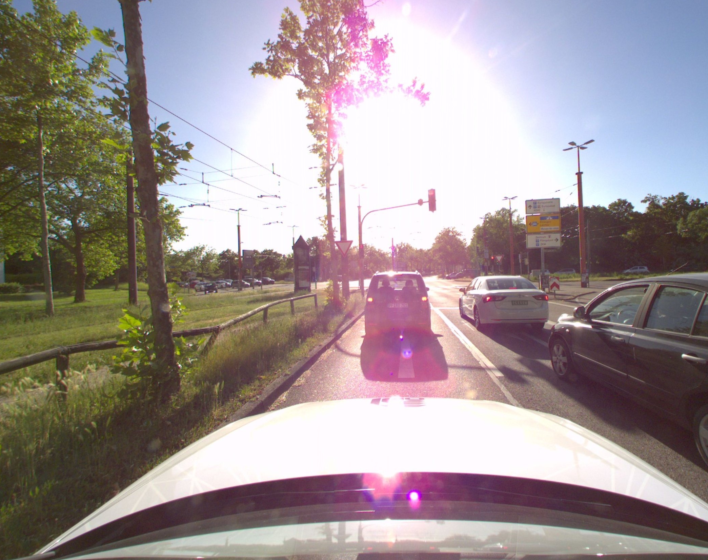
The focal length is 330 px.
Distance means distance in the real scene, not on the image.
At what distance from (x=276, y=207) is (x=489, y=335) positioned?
60.3ft

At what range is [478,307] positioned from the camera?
8.45 meters

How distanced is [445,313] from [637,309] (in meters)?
9.41

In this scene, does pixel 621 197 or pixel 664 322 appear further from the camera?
pixel 621 197

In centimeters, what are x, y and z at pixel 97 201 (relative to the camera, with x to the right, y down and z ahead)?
(-1842, -567, 2622)

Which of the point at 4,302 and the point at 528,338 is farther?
the point at 4,302

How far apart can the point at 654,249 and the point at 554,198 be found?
5679 cm

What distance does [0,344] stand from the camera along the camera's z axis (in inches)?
364

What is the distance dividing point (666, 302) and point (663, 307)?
0.17ft

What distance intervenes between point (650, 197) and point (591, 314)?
251 ft

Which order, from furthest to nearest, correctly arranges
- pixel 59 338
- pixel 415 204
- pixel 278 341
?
pixel 415 204, pixel 59 338, pixel 278 341

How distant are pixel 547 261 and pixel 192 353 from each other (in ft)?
251

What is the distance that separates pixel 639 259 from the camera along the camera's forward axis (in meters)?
54.6

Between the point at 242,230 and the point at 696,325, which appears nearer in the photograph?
the point at 696,325

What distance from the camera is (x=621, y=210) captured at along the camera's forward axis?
62.6 metres

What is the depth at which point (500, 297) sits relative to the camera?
25.7 ft

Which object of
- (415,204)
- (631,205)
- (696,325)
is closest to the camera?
(696,325)

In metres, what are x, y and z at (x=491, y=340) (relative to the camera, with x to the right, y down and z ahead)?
(3.18, 1.37, 7.29)

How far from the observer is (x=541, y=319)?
24.6 feet

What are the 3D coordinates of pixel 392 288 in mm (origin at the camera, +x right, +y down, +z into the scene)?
(1212, 262, 9839)

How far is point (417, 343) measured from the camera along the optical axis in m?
7.26

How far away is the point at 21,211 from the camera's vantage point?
27492 millimetres

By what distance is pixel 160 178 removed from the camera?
4058mm
